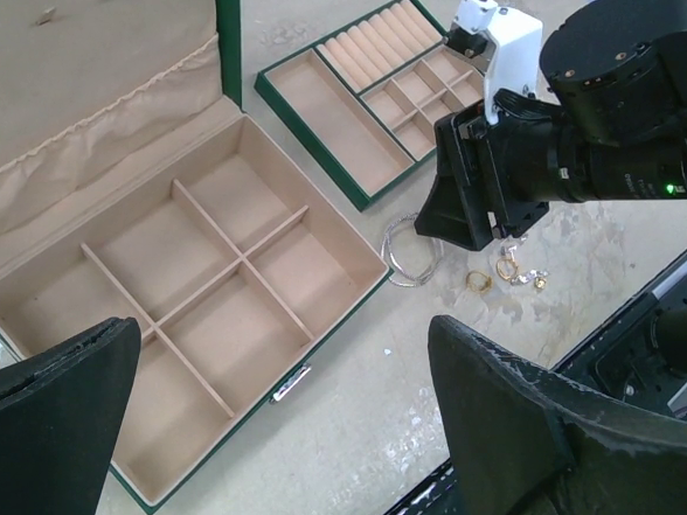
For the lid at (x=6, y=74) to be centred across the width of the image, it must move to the right.
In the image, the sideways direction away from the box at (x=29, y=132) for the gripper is right.
